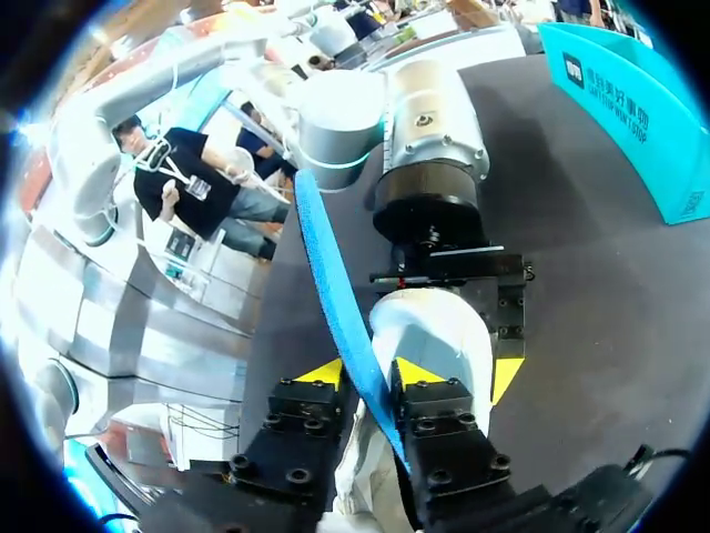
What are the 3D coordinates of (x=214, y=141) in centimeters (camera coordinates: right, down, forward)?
(-95.9, -80.6, 102.3)

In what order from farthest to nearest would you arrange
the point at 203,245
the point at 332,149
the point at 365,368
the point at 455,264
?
the point at 203,245 > the point at 332,149 > the point at 455,264 > the point at 365,368

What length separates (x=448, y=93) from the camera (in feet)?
0.575

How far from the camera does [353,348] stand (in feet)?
0.278

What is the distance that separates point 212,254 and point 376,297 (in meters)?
1.029

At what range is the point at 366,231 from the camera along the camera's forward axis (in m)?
0.328

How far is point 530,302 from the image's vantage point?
0.563 ft

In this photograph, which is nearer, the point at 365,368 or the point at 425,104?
the point at 365,368

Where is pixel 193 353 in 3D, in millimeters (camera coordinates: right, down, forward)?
(-481, 218, 470)

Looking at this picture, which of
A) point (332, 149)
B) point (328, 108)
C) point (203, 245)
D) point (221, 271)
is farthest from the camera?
point (203, 245)

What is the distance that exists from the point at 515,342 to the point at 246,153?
1661 millimetres

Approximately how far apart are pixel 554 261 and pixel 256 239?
135.4cm

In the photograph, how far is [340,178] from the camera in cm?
29.3

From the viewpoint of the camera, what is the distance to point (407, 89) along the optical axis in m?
0.191

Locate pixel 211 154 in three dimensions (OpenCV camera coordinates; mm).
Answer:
(-935, -692, 1000)

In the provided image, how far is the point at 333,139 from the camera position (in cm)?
22.0

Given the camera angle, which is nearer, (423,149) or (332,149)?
(423,149)

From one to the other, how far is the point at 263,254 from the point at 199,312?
2.481ft

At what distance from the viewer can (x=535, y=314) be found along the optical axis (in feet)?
0.542

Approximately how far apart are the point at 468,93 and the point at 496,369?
50.3cm

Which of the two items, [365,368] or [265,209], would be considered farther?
[265,209]

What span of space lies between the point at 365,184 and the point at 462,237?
277 mm

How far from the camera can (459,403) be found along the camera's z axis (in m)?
0.072
